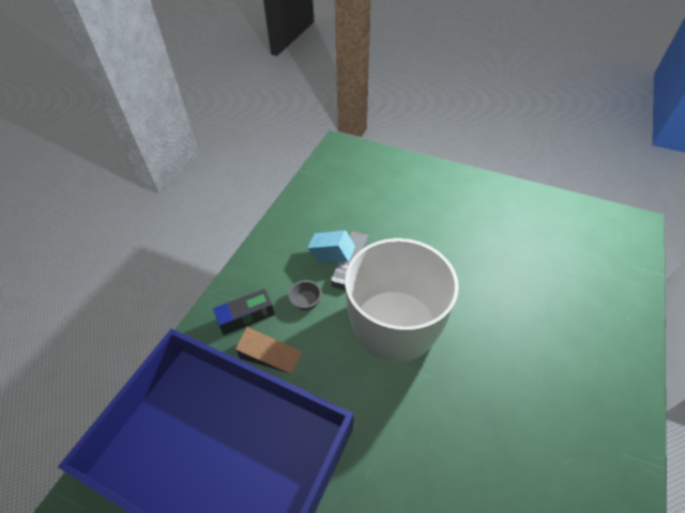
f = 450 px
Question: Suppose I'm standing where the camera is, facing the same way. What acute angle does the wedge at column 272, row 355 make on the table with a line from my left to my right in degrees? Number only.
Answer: 17

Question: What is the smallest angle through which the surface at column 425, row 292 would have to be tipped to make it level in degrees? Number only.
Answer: 80

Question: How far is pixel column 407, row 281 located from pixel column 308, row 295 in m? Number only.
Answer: 0.192

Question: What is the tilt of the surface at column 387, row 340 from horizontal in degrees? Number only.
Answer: 87

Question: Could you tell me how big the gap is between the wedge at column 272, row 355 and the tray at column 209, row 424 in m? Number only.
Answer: 0.025

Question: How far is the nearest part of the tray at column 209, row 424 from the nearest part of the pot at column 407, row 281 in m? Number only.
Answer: 0.118

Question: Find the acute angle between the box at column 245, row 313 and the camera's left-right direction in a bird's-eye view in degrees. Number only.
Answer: 26

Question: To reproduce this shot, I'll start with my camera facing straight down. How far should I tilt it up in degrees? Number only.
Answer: 40

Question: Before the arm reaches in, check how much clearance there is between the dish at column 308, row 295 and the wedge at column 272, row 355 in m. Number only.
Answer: 0.074

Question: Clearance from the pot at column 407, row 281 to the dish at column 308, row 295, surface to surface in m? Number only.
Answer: 0.062

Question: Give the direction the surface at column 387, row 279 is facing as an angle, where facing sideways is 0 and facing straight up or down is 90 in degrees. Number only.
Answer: 9

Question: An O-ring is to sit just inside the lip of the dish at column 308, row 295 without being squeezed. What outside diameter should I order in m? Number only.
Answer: 0.055

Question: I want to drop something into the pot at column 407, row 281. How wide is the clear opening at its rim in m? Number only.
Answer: 0.173

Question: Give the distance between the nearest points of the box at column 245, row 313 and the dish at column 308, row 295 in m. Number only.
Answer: 0.034

